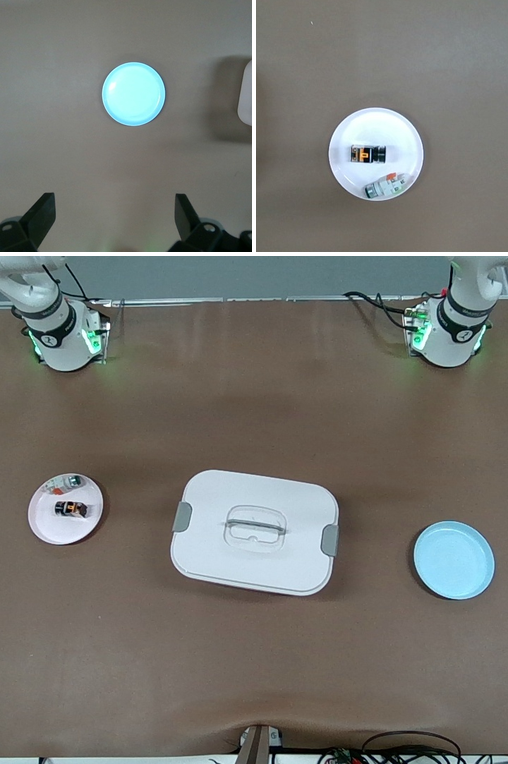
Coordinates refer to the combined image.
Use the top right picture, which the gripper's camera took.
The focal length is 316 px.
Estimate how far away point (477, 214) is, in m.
0.642
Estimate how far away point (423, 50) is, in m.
0.596
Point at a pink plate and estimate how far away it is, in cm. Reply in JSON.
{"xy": [403, 133], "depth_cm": 61.4}
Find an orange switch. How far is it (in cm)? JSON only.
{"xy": [369, 153], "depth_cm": 59.7}
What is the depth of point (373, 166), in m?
0.630
